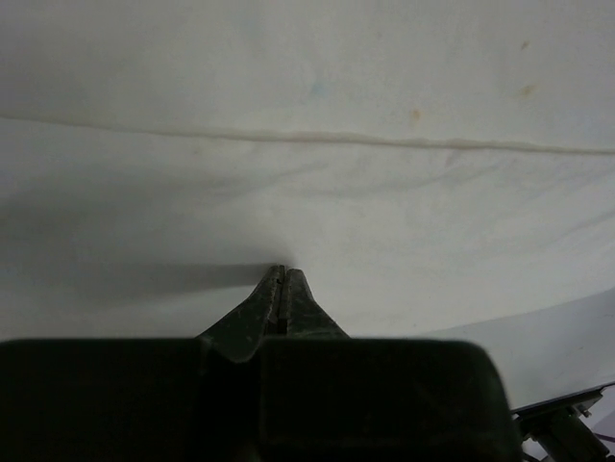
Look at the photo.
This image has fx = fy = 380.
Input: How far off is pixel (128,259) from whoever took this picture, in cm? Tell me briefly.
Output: Pixel (128,259) lies at roughly 13 cm from the camera.
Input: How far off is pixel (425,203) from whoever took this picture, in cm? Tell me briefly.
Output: Pixel (425,203) lies at roughly 16 cm from the camera.
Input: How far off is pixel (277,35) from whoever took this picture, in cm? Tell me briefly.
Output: Pixel (277,35) lies at roughly 10 cm from the camera.
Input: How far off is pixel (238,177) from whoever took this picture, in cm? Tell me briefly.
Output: Pixel (238,177) lies at roughly 12 cm from the camera.
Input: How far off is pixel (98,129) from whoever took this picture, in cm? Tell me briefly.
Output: Pixel (98,129) lies at roughly 10 cm from the camera.
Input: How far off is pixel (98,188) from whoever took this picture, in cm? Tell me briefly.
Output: Pixel (98,188) lies at roughly 11 cm from the camera.
